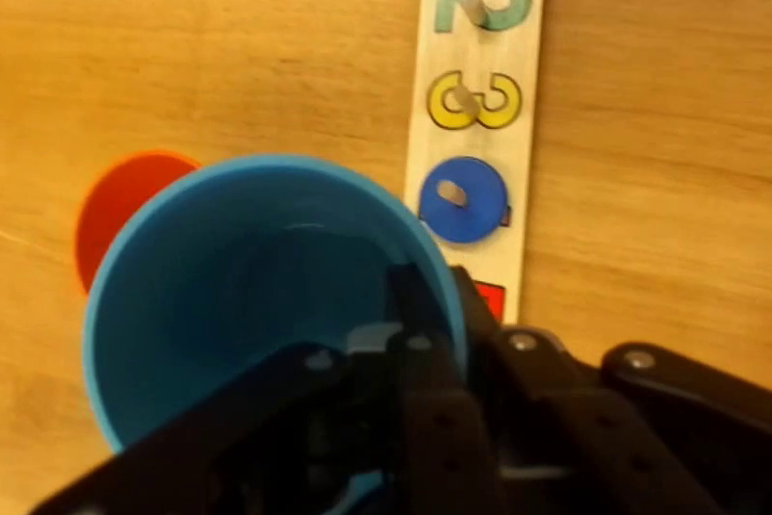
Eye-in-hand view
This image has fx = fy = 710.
Question: If something moved straight from the lens to each object at the same pace, which trip, to the blue cup at (246, 260) or the blue disc at (465, 223), would be quicker?
Answer: the blue cup

Question: Does a push to the right in the image carry the blue disc at (465, 223) away from or toward the blue cup at (246, 260)?
Answer: away from

Question: Rotate the picture so its right edge becomes the top. Is the blue cup at (246, 260) now above or below the blue disc at (465, 223)?
Answer: below

